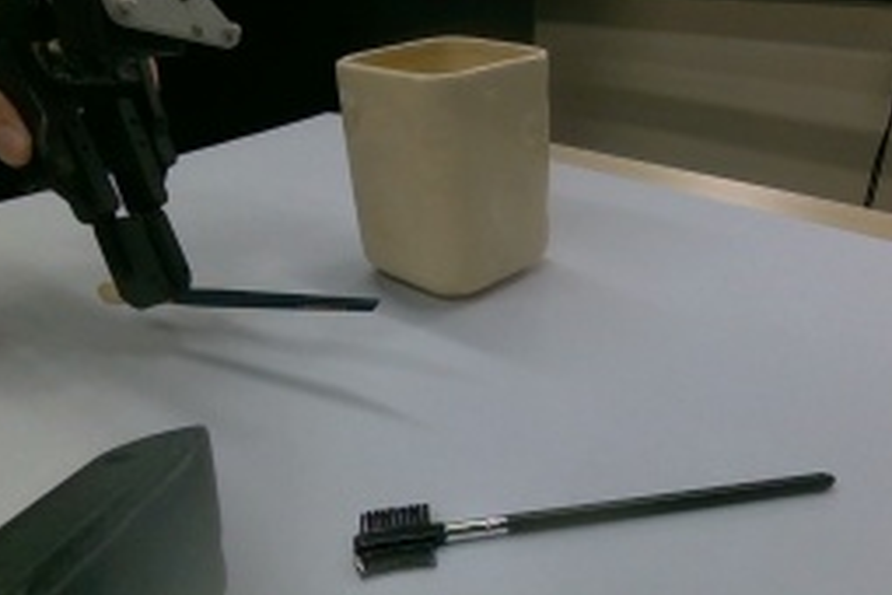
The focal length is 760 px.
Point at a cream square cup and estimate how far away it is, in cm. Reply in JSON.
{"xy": [442, 96], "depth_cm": 32.7}
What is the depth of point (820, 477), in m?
0.259
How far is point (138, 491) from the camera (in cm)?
7.0
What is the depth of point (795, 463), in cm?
27.4
